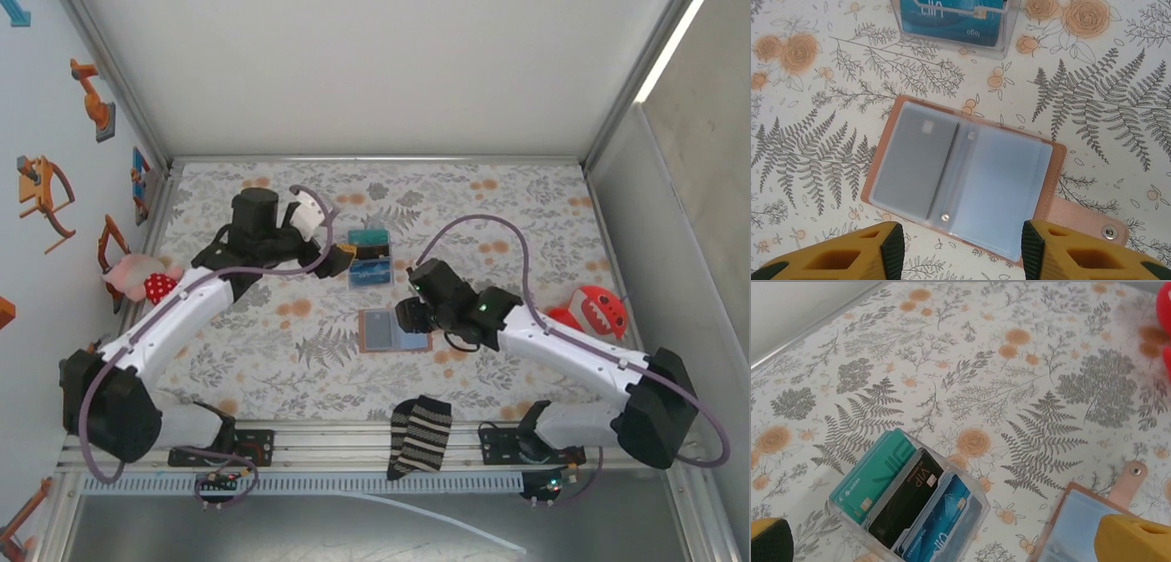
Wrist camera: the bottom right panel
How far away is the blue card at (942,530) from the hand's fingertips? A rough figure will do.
Around 21 cm.
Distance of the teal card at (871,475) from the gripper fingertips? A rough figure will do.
Around 21 cm.
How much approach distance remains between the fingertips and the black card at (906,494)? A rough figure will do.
Around 16 cm.
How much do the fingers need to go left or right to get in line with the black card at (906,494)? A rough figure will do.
Left by 3 cm.
